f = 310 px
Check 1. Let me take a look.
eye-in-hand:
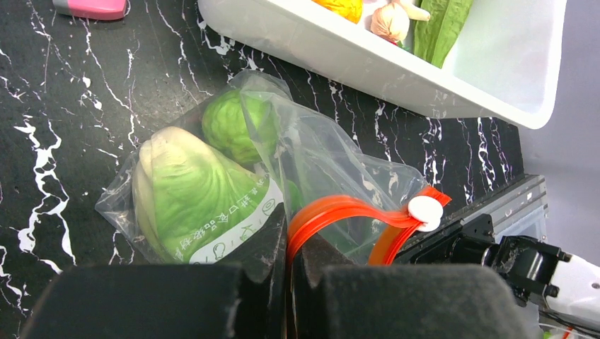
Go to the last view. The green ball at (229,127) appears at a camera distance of 0.29 metres.
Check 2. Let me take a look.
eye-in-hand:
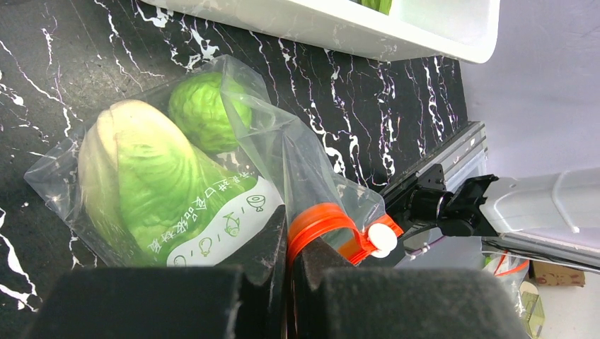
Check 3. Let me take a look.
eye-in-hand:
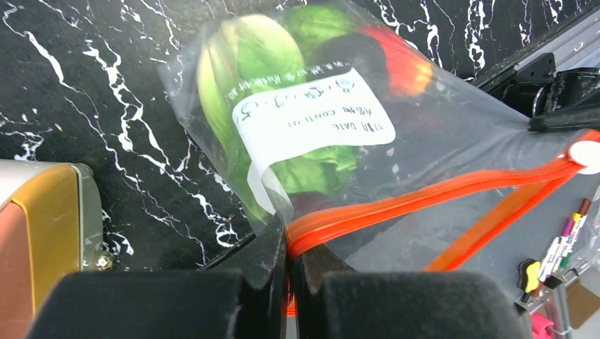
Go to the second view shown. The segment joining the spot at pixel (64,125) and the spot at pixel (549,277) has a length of 3.08 metres.
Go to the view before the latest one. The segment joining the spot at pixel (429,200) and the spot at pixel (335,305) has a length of 0.51 metres.
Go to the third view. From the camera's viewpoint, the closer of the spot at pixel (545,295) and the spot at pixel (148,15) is the spot at pixel (148,15).
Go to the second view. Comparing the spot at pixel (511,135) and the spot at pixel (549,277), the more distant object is the spot at pixel (549,277).
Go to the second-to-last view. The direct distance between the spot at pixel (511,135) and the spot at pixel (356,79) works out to 0.42 metres.
